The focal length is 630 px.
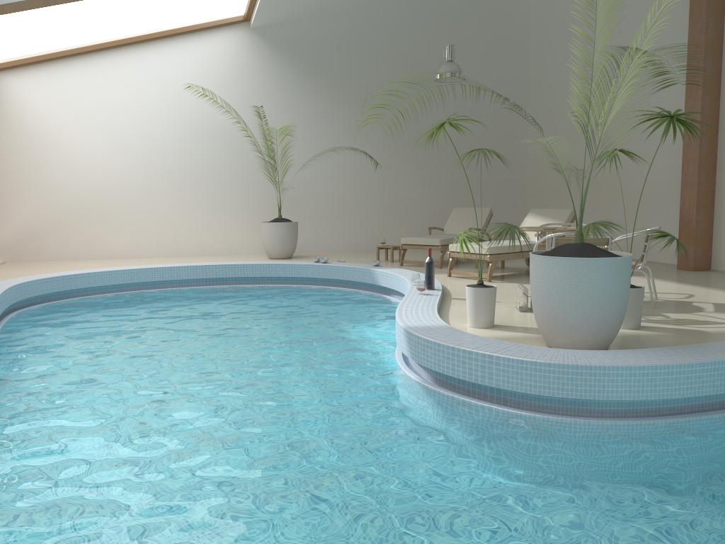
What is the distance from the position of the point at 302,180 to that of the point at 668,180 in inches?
248

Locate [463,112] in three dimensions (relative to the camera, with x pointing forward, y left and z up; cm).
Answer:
(1271, -204, 322)

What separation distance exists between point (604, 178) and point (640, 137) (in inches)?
40.9

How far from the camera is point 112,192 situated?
36.6ft

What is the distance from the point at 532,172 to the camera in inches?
514

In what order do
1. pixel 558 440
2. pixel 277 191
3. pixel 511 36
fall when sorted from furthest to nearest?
pixel 511 36
pixel 277 191
pixel 558 440

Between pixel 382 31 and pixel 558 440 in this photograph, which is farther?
pixel 382 31

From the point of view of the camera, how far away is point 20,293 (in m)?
7.47

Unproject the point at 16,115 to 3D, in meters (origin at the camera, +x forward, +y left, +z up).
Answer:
(10.62, 5.85, 2.65)

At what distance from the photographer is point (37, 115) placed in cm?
1071

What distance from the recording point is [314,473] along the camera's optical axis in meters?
2.96

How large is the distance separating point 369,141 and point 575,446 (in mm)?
9704

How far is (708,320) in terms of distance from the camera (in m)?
5.19

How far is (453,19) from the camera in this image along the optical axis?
1244 cm

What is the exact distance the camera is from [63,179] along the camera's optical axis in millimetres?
10913

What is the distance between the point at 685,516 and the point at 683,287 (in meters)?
5.19

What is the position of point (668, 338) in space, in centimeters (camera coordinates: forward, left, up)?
(454, -221, -48)

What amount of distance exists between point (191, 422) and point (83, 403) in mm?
878

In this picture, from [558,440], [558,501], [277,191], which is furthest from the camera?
[277,191]

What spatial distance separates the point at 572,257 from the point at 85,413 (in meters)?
3.22

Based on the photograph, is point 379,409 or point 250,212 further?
point 250,212

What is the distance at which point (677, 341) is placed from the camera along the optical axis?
4.45 meters
